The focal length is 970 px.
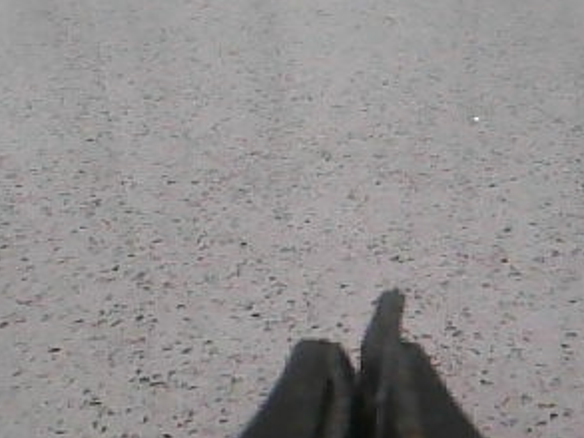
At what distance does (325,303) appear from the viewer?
284 mm

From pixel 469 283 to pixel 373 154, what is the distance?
0.329ft

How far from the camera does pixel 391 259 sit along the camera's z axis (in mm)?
304

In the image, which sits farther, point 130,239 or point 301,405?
point 130,239

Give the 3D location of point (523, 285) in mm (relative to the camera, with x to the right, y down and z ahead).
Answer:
(69, 20, 287)

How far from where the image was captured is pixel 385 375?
0.110 meters

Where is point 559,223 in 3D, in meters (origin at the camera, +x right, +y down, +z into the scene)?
(0.089, 0.002, 0.319)

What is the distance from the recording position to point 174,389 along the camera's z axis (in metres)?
0.252

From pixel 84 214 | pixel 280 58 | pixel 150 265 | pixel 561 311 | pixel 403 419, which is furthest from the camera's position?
pixel 280 58

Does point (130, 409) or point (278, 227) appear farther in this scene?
point (278, 227)

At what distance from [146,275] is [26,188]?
0.083m

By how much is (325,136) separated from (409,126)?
35 mm

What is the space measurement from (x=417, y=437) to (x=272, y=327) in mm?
181

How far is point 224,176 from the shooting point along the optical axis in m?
0.363

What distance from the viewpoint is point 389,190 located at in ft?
1.139

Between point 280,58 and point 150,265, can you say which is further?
point 280,58

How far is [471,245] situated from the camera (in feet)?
1.013

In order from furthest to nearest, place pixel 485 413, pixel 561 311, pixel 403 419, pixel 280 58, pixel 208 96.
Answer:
1. pixel 280 58
2. pixel 208 96
3. pixel 561 311
4. pixel 485 413
5. pixel 403 419

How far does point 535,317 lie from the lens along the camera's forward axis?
271mm

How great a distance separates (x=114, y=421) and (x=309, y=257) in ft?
0.290

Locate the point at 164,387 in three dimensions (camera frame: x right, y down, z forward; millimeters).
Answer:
(-32, 43, 253)

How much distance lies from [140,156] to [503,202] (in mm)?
141

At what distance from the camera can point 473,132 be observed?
39.2cm
